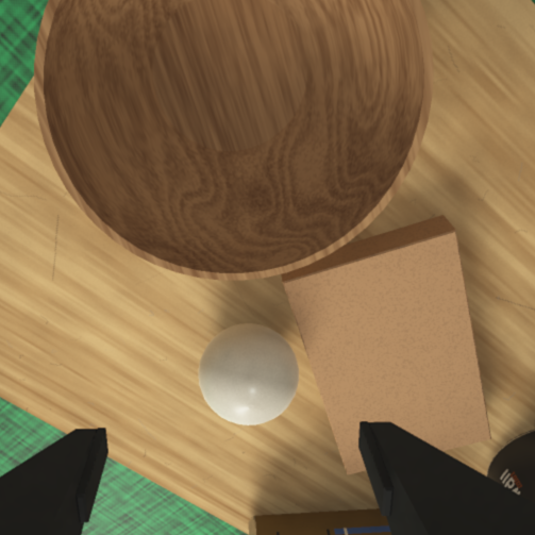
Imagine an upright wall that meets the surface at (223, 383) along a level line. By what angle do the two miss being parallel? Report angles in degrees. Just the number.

51

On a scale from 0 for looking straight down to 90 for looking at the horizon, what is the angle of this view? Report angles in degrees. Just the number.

28

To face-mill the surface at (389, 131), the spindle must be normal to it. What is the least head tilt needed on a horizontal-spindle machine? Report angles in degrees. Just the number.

19

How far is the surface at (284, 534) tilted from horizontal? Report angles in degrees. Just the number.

90

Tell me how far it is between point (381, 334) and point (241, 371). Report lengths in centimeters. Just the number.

8

